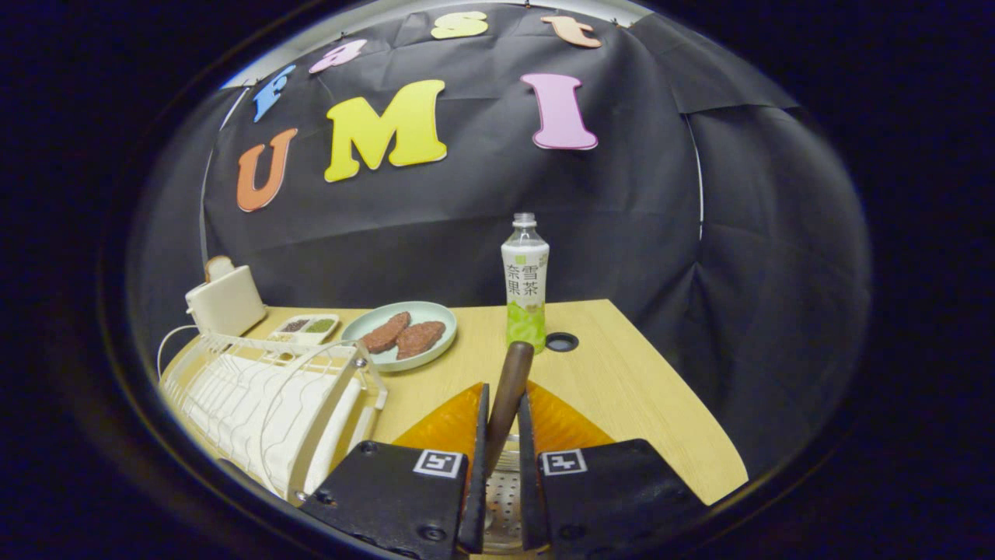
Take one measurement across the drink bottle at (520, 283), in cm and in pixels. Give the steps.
Physical span ≈ 4.8 cm
Edges: (505, 283), (546, 283)
Span in the image = 546 - 505 = 41 px
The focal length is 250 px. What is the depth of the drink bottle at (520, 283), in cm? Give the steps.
Depth = focal length * physical span / span in the image = 250 * 4.8 / 41 = 29.3 cm
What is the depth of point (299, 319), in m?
0.452
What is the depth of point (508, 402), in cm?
11.7
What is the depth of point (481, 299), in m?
0.595
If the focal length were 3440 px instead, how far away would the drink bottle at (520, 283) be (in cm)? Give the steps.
Depth = focal length * physical span / span in the image = 3440 * 4.8 / 41 = 402.7 cm
